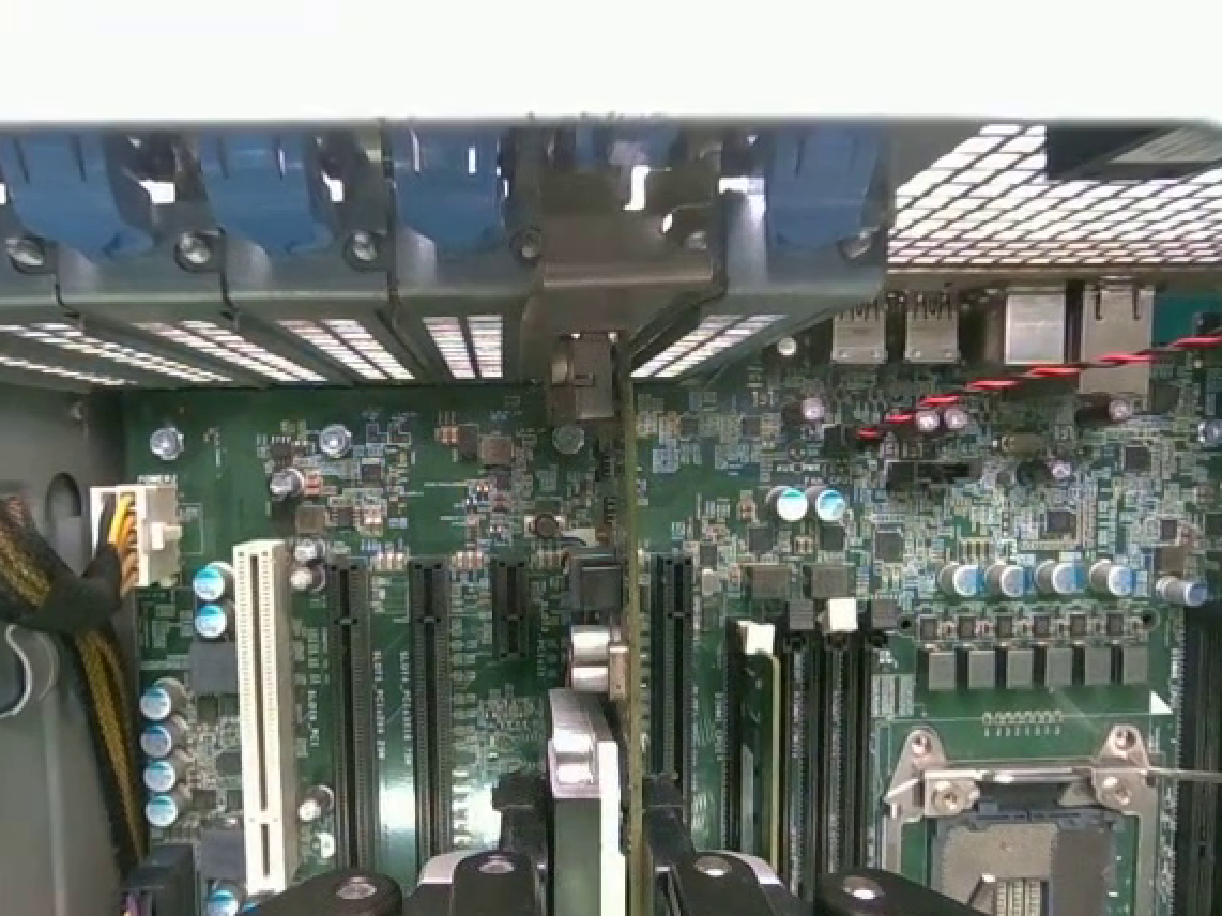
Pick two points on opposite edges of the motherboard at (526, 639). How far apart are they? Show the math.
Physical span ≈ 27.5 cm
Endpoints: (137, 620), (1183, 672)
Apparent span = √((1183 - 137)² + (672 - 620)²) = 1047 px
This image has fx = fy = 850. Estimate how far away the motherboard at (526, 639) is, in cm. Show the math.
Depth = focal length × physical span / apparent span = 850 × 27.5 / 1047 = 22.3 cm
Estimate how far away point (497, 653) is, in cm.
21.4
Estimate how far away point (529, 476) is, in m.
0.213
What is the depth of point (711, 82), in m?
0.063
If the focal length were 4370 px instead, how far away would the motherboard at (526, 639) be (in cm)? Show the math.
Depth = focal length × physical span / apparent span = 4370 × 27.5 / 1047 = 114.8 cm
